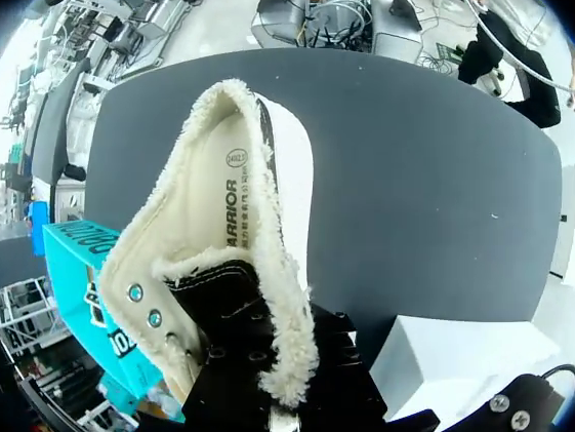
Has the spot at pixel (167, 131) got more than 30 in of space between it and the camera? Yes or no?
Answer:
no
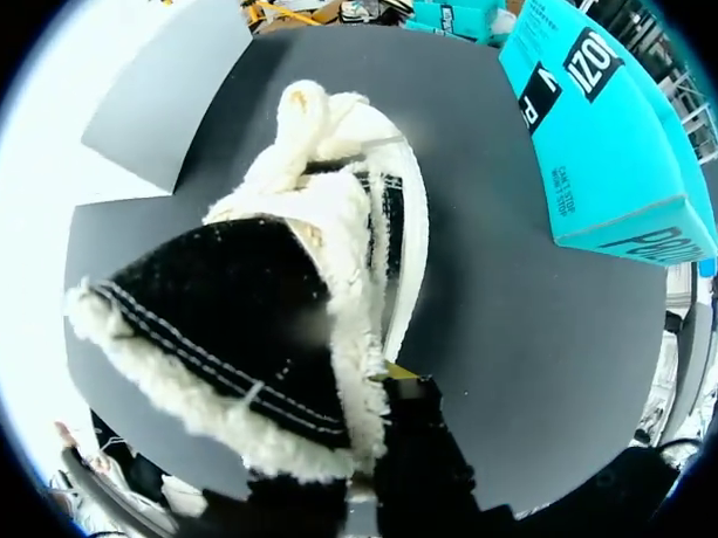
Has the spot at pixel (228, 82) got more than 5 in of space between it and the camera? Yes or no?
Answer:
yes
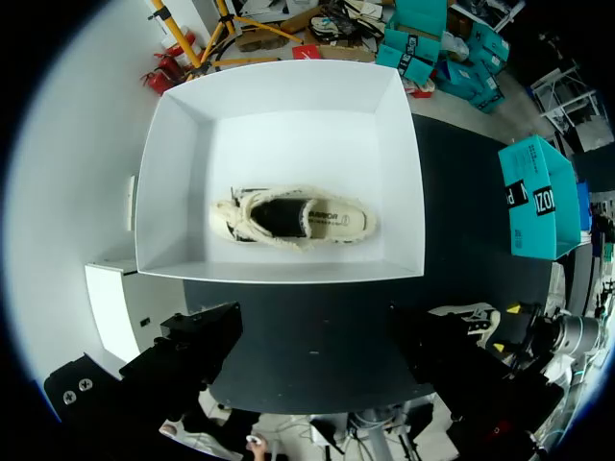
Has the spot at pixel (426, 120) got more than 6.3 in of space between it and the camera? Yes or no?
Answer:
yes
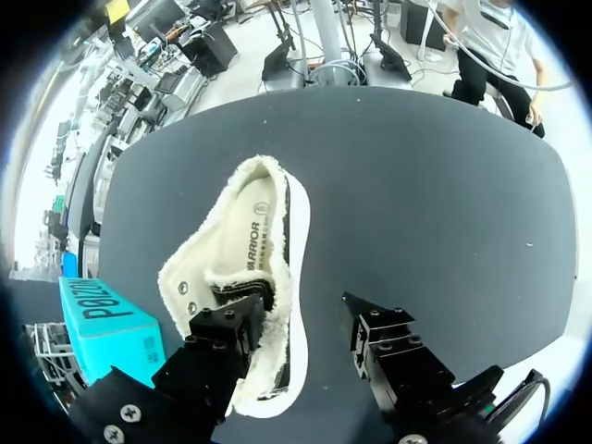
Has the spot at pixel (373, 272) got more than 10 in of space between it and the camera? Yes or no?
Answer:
no
